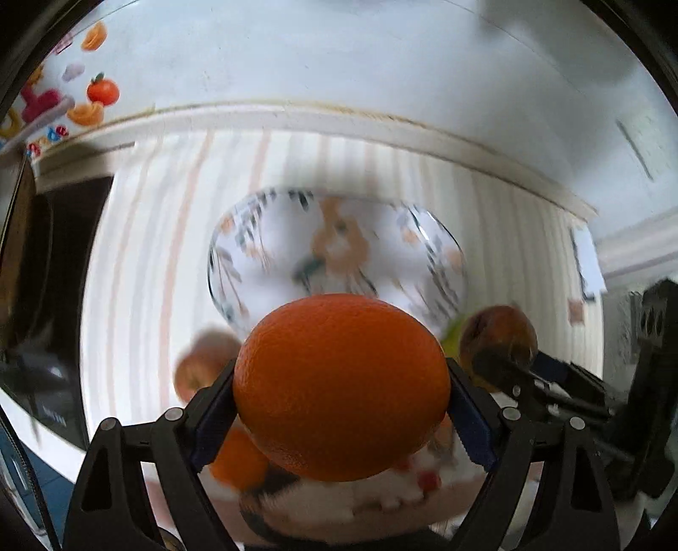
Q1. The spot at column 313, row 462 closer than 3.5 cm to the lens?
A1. Nope

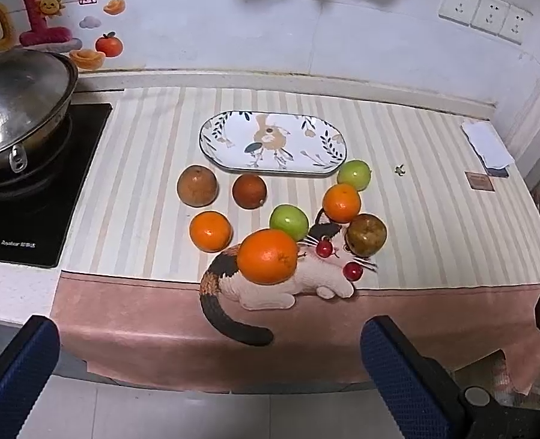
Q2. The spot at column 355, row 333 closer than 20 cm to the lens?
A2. Nope

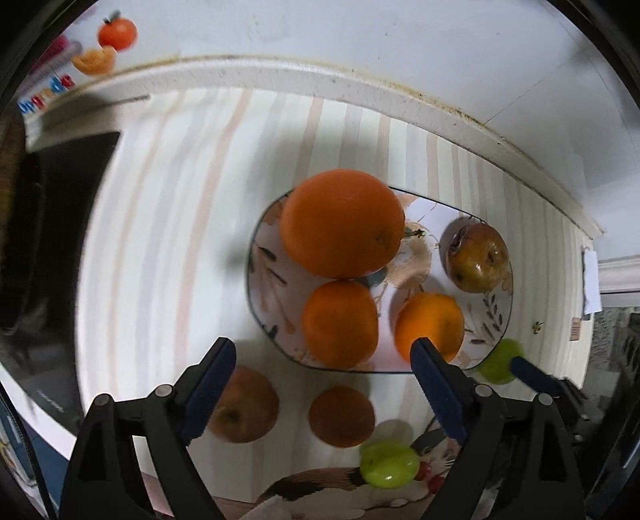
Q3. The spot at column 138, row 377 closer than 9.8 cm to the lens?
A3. Nope

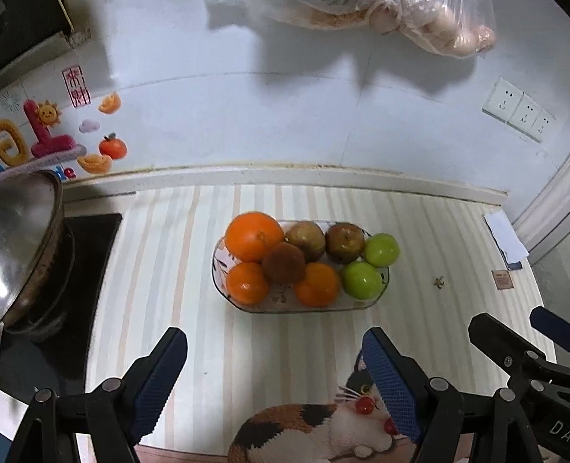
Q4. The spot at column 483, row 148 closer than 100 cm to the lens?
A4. Yep

